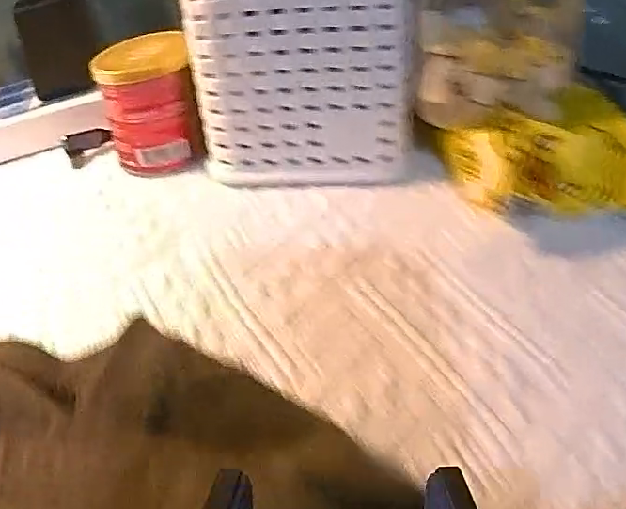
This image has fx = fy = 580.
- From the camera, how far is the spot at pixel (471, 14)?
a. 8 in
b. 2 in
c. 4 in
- a. 8 in
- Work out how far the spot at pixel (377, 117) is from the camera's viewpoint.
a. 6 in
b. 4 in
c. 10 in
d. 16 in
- c. 10 in
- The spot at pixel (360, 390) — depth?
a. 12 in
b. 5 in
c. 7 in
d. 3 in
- c. 7 in
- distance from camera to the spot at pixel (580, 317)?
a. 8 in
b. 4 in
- a. 8 in
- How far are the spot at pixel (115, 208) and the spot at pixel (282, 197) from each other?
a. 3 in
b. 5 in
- a. 3 in
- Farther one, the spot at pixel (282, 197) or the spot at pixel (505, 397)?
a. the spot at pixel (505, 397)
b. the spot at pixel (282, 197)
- b. the spot at pixel (282, 197)
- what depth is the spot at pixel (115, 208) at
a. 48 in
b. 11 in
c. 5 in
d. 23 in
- b. 11 in
